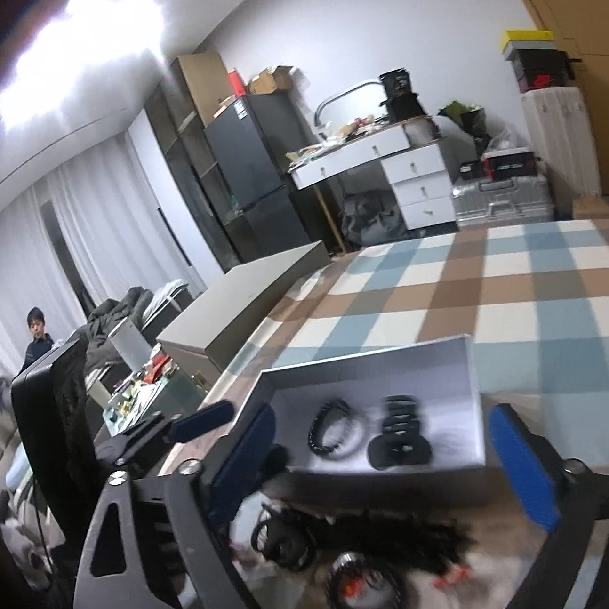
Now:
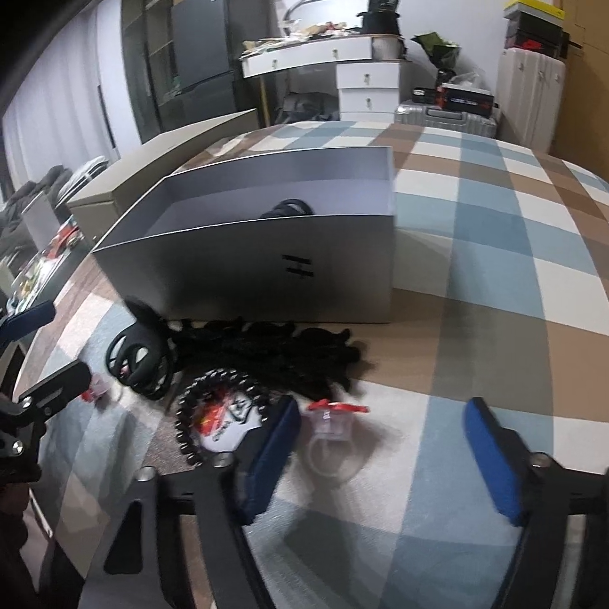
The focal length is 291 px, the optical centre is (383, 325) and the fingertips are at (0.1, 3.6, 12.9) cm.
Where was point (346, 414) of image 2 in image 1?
[459, 582]
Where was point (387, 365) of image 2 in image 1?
[489, 538]
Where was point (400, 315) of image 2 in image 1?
[496, 495]
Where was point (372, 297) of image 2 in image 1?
[473, 495]
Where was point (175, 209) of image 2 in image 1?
[282, 398]
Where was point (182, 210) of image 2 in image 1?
[289, 396]
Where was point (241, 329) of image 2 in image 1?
[367, 520]
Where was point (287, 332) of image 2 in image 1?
[407, 524]
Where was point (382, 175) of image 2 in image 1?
[465, 370]
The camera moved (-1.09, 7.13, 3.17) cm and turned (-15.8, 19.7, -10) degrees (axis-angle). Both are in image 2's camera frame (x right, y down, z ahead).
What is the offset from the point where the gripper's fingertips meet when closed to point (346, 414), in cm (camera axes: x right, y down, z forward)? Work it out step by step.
Match in image 1: (459, 582)
Lens distortion: too large to triangulate
Estimated depth ≈ 10.7 cm
Right of the camera = (x - centre x) * depth / focal length = (346 - 383) * 10.7 / 291 = -1.4 cm
Down from the camera = (y - centre y) * depth / focal length = (414 - 325) * 10.7 / 291 = 3.3 cm
From the fingertips = (right, down, depth) - fingertips = (-1.4, 3.3, 10.7) - (0.1, 3.6, 12.9) = (-1.5, -0.3, -2.2) cm
Between the fingers? yes
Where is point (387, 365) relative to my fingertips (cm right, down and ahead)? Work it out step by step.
Match in image 1: (489, 538)
Lens distortion: too large to triangulate
Estimated depth ≈ 13.7 cm
Right of the camera = (x - centre x) * depth / focal length = (387 - 383) * 13.7 / 291 = 0.2 cm
Down from the camera = (y - centre y) * depth / focal length = (365 - 325) * 13.7 / 291 = 1.9 cm
From the fingertips = (right, down, depth) - fingertips = (0.2, 1.9, 13.7) - (0.1, 3.6, 12.9) = (0.1, -1.7, 0.8) cm
Between the fingers? maybe
